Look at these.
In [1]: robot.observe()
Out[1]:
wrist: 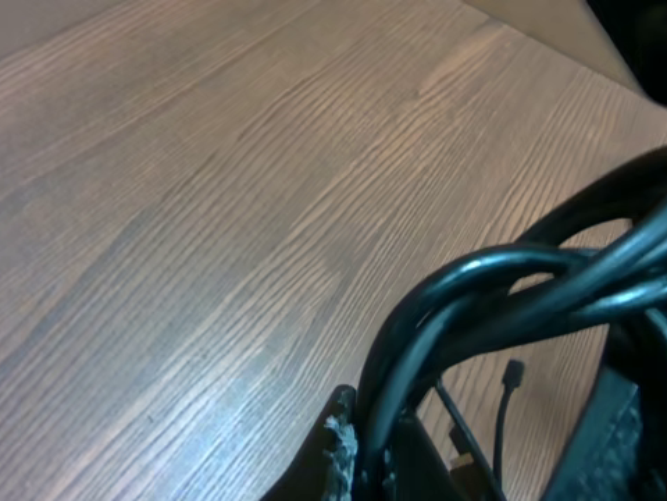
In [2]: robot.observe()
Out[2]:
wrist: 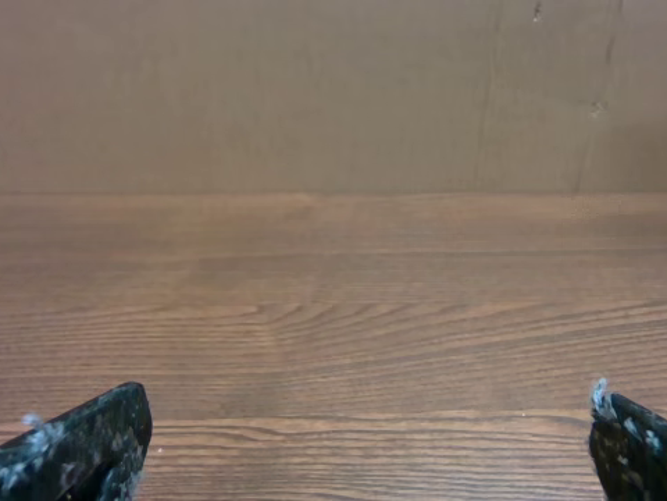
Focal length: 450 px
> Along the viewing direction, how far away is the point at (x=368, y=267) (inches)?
~17.8 in
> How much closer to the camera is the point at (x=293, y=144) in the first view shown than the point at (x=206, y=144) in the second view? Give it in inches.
3.5 in
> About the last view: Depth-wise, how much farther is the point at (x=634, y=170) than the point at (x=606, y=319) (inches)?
~8.5 in
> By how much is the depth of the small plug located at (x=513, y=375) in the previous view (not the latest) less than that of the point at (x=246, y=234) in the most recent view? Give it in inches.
5.1 in
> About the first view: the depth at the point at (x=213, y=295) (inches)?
~16.1 in
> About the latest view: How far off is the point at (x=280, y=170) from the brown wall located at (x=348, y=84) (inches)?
~5.6 in
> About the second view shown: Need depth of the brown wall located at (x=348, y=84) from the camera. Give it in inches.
~21.8 in
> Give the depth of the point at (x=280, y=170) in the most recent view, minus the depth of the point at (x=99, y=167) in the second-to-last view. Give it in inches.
5.7 in
